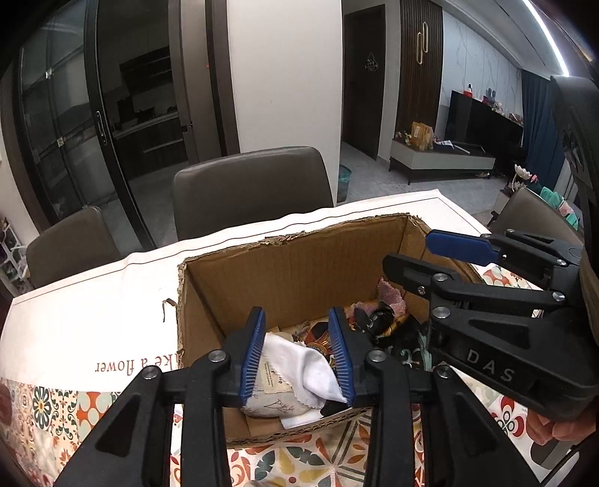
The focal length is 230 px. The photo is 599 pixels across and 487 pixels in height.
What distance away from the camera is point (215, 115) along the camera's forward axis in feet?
3.25

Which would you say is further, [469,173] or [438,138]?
[469,173]

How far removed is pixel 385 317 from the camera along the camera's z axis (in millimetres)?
215

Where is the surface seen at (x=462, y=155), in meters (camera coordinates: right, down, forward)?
(1.974, -1.187, 2.031)

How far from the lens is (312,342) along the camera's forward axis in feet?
0.83

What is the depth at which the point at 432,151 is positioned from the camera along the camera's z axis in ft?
6.28

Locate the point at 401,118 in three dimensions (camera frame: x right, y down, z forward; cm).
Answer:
(111.8, -145.6, 195.5)

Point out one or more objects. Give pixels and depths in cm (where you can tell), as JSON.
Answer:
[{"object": "loose metal hook", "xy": [170, 301], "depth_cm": 32.5}, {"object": "white runner", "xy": [112, 318], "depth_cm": 29.4}, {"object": "white cloth", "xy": [318, 367], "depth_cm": 20.7}, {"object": "open cardboard box", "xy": [300, 262], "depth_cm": 21.6}, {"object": "pale printed pouch", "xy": [266, 397], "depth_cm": 19.4}, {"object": "patterned tablecloth", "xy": [56, 416]}]

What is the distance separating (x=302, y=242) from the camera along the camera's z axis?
0.20m

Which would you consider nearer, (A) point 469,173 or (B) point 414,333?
(B) point 414,333

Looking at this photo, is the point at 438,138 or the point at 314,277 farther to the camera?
the point at 438,138

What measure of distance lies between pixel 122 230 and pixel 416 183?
8.938ft

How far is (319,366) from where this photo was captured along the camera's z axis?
0.681ft

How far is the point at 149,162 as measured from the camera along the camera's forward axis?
8.067 ft

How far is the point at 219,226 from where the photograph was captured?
1.643ft

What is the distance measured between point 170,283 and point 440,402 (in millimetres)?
400

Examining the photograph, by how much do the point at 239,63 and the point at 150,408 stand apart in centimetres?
122.2

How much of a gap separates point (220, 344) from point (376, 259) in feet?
0.63
